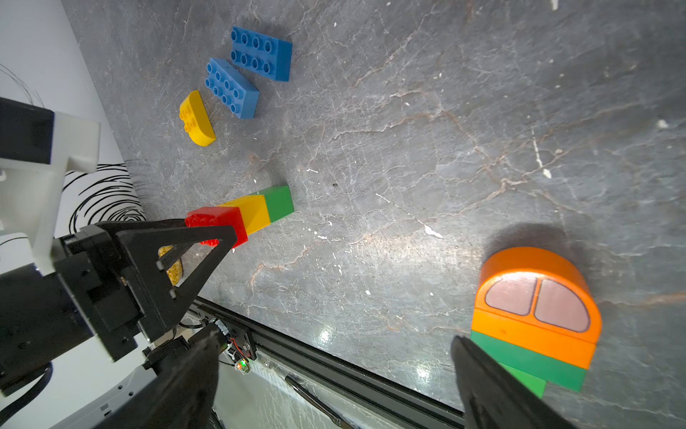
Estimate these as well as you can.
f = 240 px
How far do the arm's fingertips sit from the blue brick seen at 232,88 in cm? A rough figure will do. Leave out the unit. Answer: 27
